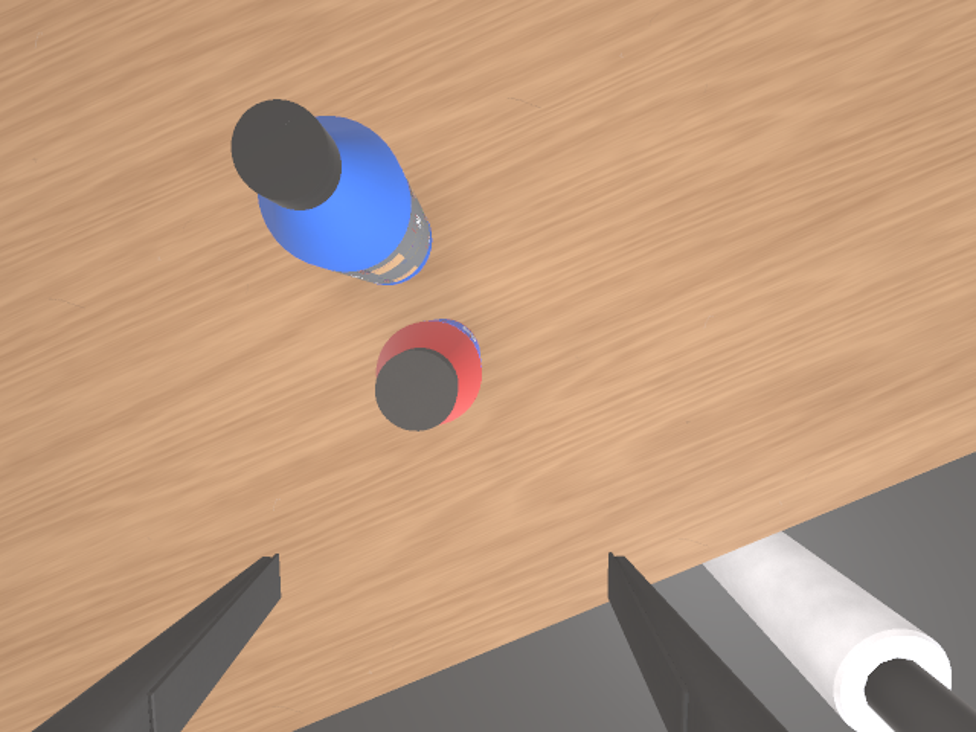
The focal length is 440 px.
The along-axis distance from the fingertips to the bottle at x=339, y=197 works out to six centimetres.
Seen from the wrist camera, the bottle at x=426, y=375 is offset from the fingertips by one centimetre left.
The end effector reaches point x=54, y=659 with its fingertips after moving thirty-one centimetres left, nineteen centimetres down and twenty centimetres forward.
